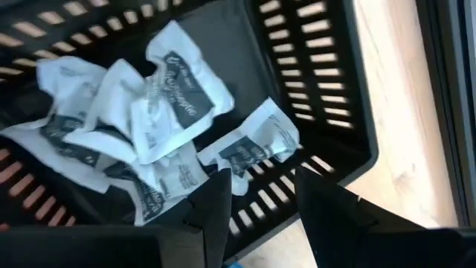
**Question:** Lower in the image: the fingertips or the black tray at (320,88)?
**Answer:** the fingertips

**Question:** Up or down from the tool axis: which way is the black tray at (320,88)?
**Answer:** up

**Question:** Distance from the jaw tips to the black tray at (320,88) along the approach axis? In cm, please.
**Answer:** 1.9

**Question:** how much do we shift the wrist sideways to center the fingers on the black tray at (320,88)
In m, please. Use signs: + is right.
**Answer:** +0.028

